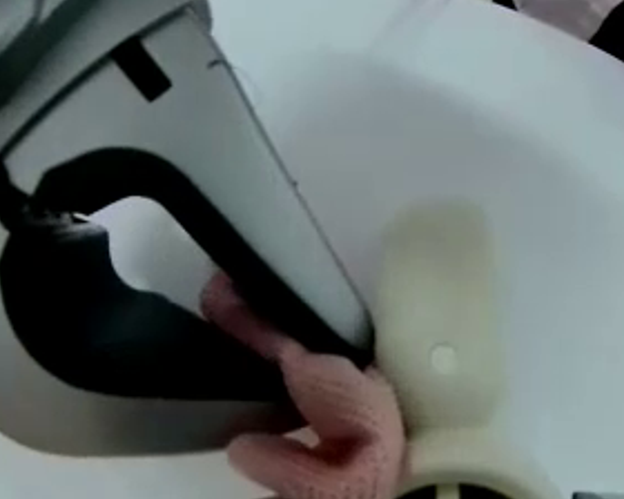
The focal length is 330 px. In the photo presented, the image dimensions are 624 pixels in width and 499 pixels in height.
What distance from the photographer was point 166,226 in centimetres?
16.5

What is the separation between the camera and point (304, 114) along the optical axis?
166 millimetres

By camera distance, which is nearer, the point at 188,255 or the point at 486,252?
the point at 486,252

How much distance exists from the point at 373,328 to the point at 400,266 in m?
0.020

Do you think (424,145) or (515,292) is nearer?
(515,292)

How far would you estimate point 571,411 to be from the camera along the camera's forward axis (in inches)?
3.28

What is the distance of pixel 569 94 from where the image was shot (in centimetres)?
13.4

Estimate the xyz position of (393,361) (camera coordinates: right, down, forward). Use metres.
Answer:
(0.022, 0.032, 0.091)

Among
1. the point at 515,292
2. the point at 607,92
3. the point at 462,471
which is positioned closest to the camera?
the point at 462,471

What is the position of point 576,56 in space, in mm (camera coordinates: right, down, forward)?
(131, -119, 143)

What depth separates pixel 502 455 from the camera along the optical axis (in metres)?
0.060

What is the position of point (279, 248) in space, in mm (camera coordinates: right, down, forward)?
(-8, 0, 84)

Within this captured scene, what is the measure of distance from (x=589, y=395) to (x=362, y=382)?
8.9 centimetres

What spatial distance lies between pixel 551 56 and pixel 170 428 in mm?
227

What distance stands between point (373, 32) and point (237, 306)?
16.6 cm

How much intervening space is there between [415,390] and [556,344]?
0.061 m

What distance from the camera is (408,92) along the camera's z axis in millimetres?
156

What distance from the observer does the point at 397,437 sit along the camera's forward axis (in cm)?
6.5

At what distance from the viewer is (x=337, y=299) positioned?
0.298ft

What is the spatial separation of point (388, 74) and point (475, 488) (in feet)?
0.587

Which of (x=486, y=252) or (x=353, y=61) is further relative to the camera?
(x=353, y=61)

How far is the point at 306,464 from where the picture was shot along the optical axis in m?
0.065

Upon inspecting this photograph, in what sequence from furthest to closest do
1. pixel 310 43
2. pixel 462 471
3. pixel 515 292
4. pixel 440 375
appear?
pixel 310 43 → pixel 515 292 → pixel 440 375 → pixel 462 471
